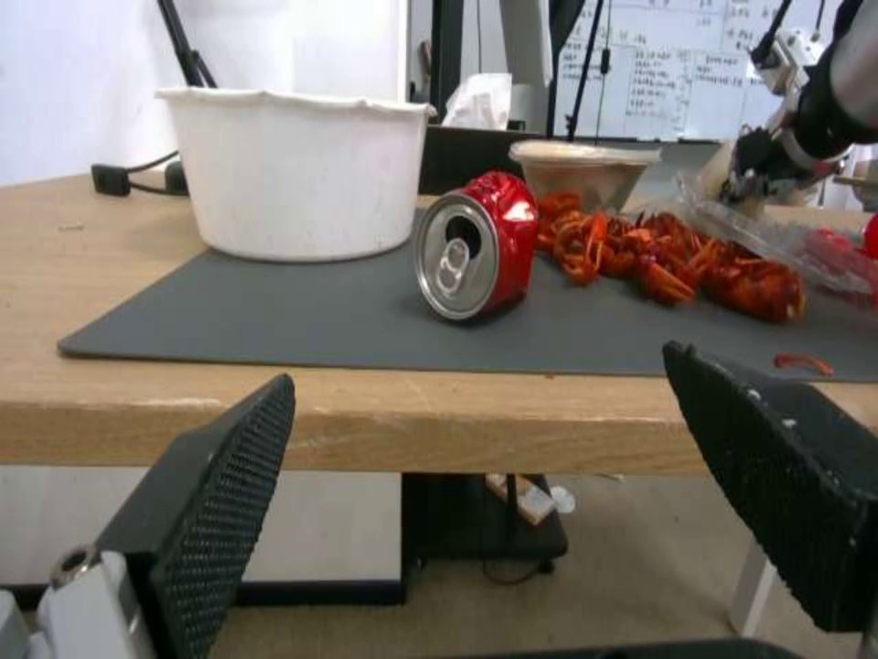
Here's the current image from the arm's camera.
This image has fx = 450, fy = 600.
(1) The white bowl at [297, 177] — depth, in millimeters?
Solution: 312 mm
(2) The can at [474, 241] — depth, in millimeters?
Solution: 247 mm
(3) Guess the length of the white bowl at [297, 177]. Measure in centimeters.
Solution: 18.2 cm
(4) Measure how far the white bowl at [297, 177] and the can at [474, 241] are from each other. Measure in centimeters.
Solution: 14.2 cm
